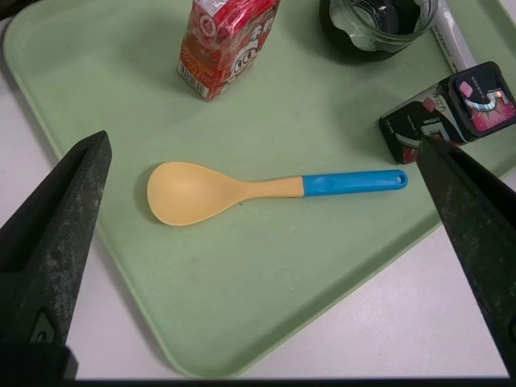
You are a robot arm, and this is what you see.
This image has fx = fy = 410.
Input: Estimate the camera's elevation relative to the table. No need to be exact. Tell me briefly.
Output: It's 11 inches up.
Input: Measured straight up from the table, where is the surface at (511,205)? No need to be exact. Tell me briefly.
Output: Its height is 8 inches.
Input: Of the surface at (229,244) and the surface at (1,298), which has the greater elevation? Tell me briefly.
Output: It's the surface at (1,298).
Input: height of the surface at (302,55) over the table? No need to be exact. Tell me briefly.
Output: Its height is 0 inches.
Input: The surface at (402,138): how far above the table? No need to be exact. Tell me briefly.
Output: It's 1 inch up.
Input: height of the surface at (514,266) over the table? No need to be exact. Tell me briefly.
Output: It's 8 inches up.
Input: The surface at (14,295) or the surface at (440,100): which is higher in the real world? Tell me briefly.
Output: It's the surface at (14,295).
